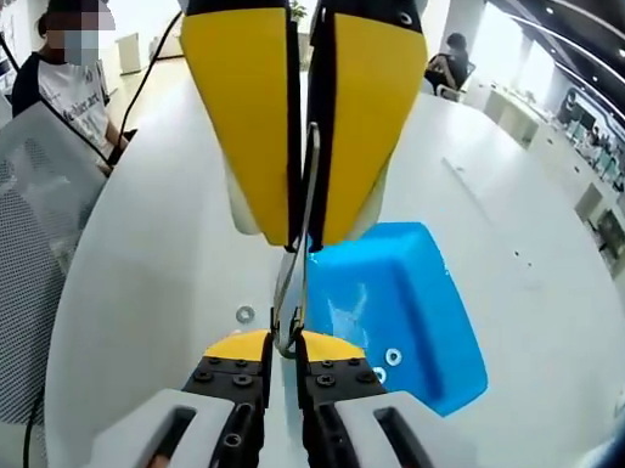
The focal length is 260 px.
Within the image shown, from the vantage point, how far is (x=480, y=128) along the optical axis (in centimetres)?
67.5

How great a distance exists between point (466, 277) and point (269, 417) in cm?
25.5

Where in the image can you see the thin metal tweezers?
(287, 288)

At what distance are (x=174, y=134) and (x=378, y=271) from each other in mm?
373

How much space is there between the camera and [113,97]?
2033 millimetres

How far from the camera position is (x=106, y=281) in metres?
0.187

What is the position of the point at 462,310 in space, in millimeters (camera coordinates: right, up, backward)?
(123, -63, -177)

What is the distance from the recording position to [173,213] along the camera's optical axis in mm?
257

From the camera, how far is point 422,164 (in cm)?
41.2

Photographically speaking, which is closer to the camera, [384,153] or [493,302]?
[384,153]

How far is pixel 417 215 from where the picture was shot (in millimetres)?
320

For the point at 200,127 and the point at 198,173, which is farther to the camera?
the point at 200,127

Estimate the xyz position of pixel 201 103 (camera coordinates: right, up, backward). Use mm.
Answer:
(-227, 270, -449)

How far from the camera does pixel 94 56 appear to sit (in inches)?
17.46

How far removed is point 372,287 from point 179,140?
35.1 centimetres

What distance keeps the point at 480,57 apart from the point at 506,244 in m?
4.231

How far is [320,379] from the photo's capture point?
2.83 inches

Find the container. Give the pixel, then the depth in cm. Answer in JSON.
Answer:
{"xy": [406, 298], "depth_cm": 23.5}

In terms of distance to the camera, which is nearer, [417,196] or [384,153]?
[384,153]
